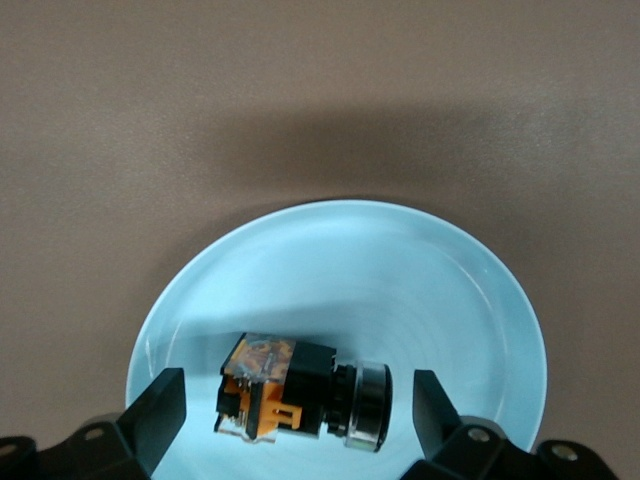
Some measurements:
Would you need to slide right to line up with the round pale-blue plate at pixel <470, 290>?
yep
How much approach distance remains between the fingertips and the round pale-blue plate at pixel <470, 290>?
1.2 cm
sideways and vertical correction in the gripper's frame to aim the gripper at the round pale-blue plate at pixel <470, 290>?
7.6 cm to the right; 4.1 cm up
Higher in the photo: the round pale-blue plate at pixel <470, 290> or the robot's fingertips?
the round pale-blue plate at pixel <470, 290>
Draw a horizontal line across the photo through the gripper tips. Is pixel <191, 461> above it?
nope
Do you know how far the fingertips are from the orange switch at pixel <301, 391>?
1.8 cm
